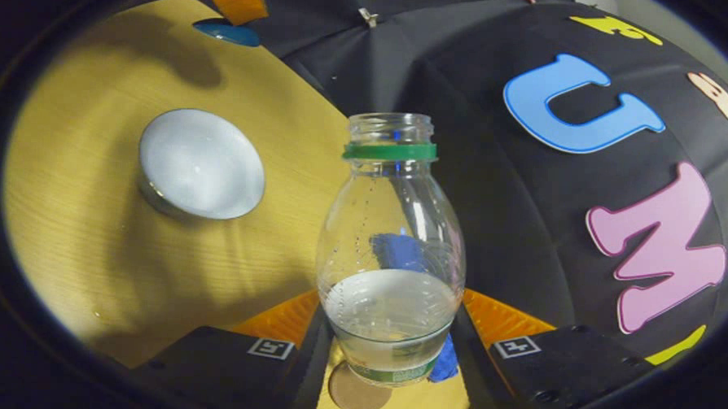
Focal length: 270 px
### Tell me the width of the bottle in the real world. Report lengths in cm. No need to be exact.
6 cm

